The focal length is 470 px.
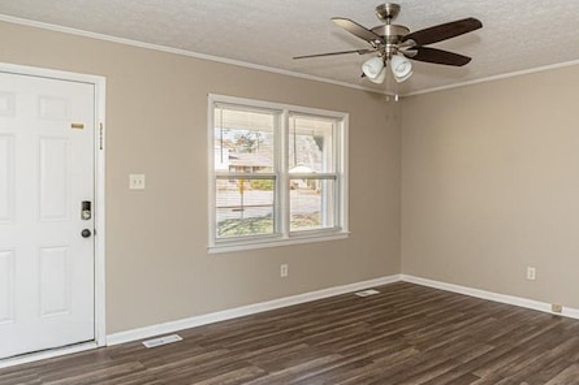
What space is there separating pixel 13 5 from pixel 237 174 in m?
2.24

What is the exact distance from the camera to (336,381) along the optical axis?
311 cm

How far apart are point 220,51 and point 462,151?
3.02 m

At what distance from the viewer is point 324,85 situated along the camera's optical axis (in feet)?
17.2

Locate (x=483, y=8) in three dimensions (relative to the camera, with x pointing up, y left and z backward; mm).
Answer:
(1226, -1294, -3067)

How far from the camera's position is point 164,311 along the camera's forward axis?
4163 millimetres

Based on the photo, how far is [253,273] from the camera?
4.72 metres

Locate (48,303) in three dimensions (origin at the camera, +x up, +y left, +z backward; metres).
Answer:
(-0.85, 1.84, -3.67)

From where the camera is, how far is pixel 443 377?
314 cm

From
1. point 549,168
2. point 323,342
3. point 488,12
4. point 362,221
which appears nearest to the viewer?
point 488,12

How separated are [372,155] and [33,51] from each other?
3.70 metres

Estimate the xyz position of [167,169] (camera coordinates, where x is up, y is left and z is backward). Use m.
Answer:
(0.20, 1.07, -4.16)

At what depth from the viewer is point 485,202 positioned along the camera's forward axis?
17.1 ft

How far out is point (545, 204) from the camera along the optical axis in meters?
4.66

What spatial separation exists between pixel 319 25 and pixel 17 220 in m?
2.64

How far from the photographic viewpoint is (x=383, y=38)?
2876 millimetres

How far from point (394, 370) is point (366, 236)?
253 centimetres

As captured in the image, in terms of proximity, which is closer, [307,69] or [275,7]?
[275,7]

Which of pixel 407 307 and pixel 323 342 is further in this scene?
pixel 407 307

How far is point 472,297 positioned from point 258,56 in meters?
3.52

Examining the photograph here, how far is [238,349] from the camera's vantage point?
3733 millimetres

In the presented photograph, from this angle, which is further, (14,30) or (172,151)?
(172,151)

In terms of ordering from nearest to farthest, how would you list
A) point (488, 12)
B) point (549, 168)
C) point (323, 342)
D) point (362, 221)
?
point (488, 12)
point (323, 342)
point (549, 168)
point (362, 221)
